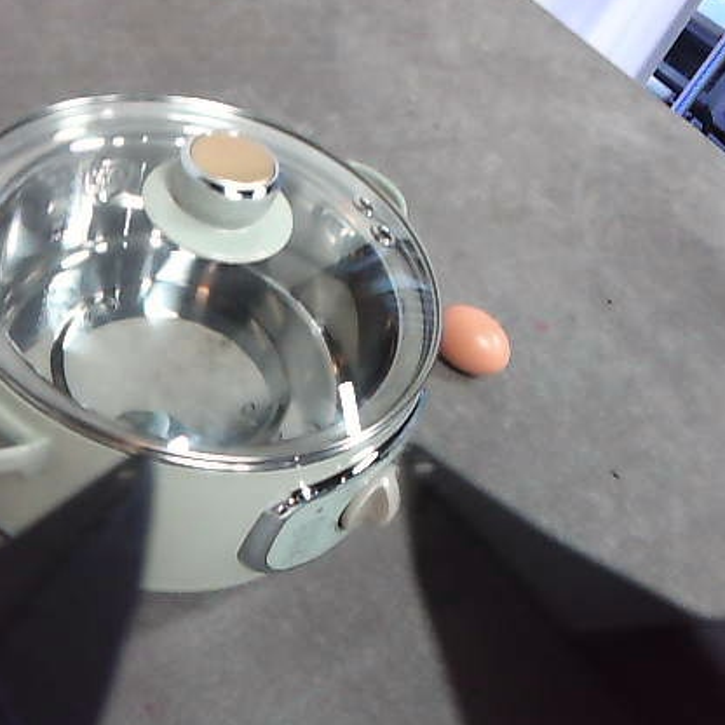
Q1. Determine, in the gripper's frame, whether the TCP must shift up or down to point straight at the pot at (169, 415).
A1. Down

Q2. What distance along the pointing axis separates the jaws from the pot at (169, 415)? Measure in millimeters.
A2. ~279 mm

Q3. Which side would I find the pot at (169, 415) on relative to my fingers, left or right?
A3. Left

